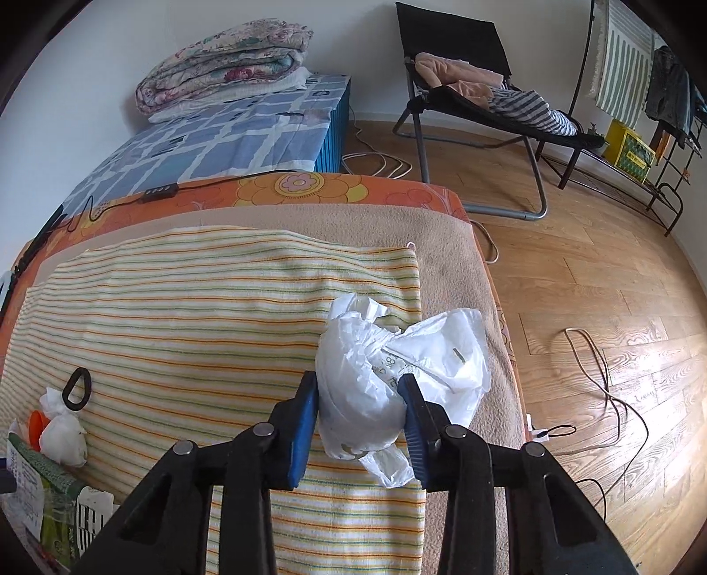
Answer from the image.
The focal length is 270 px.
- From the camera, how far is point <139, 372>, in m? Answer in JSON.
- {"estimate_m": 0.151}
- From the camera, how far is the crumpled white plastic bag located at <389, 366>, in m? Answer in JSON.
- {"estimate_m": 0.127}
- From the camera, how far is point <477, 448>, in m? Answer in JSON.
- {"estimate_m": 0.066}
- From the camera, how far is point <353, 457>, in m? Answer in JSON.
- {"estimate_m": 0.112}
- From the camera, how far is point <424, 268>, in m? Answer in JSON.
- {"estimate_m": 0.218}
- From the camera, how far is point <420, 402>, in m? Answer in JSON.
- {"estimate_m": 0.095}
